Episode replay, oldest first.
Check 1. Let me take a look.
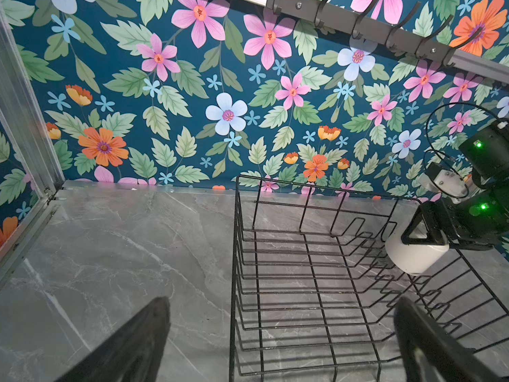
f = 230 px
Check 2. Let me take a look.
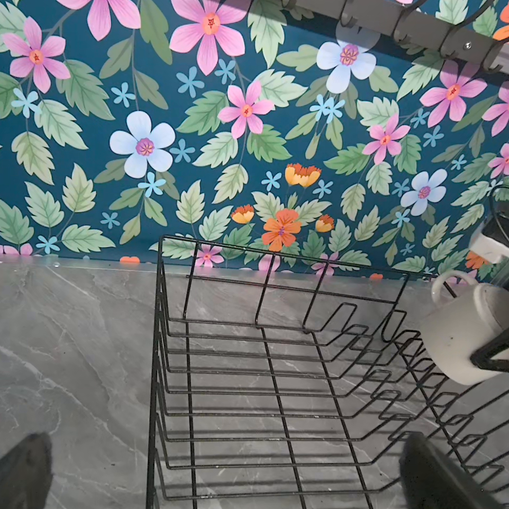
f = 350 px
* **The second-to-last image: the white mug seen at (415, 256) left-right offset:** 10 inches right.
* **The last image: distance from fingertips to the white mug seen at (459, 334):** 15 inches.
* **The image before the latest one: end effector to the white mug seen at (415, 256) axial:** 10 inches.
